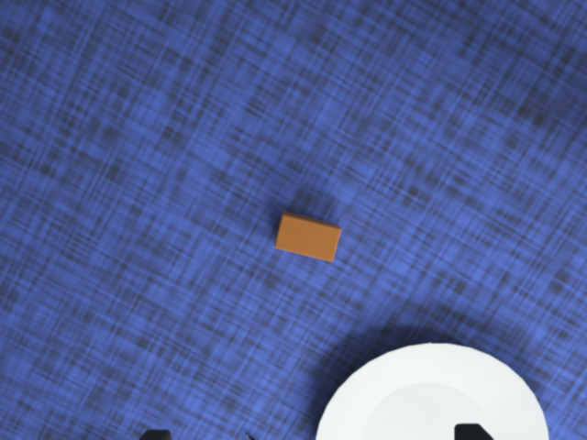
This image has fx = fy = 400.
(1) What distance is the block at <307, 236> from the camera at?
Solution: 35.6 cm
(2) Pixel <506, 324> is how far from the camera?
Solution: 39.5 cm
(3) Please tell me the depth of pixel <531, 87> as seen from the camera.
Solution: 36.8 cm
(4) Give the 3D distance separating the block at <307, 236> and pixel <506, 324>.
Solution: 22.0 cm
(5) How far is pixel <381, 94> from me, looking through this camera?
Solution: 36.9 cm
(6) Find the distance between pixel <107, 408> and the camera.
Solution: 40.8 cm
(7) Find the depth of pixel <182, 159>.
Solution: 37.7 cm
